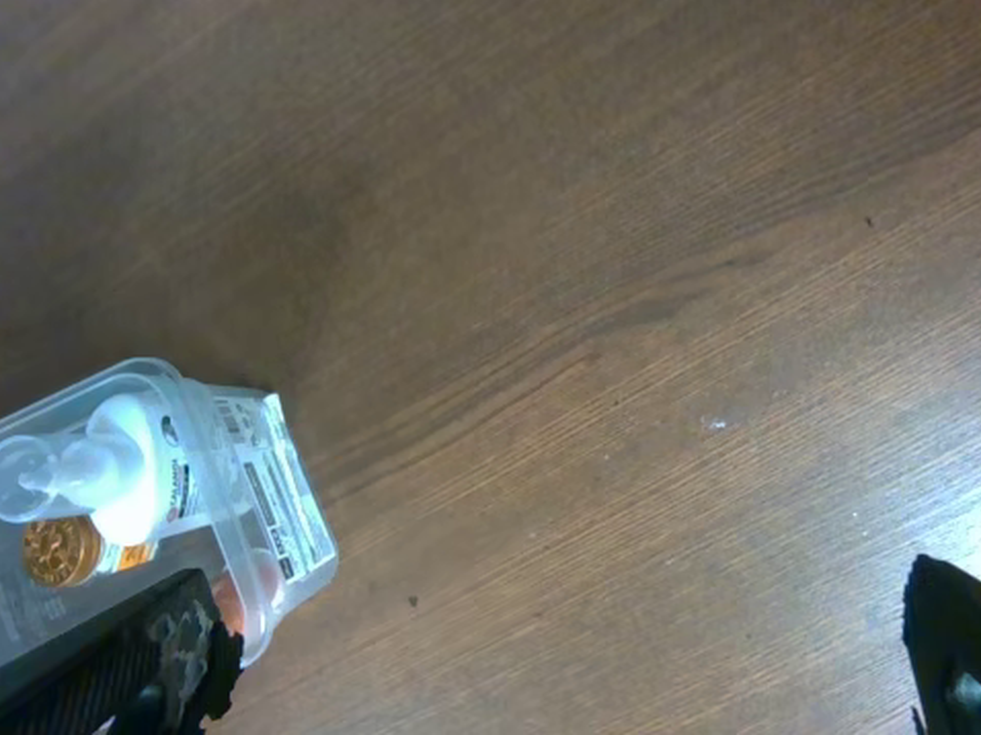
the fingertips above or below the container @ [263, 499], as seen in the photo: Below.
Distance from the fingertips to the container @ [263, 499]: 9.5 in.
